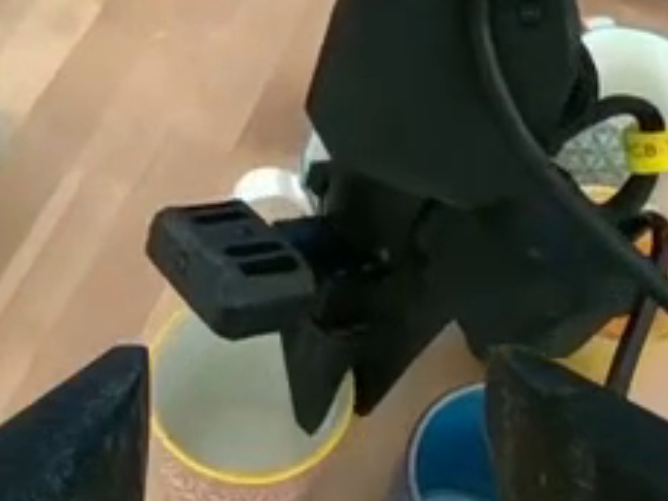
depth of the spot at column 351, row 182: 31.8 cm
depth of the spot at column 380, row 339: 36.3 cm
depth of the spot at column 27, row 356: 53.4 cm
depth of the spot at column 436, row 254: 32.0 cm
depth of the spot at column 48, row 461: 7.4 cm
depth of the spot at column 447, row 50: 23.4 cm
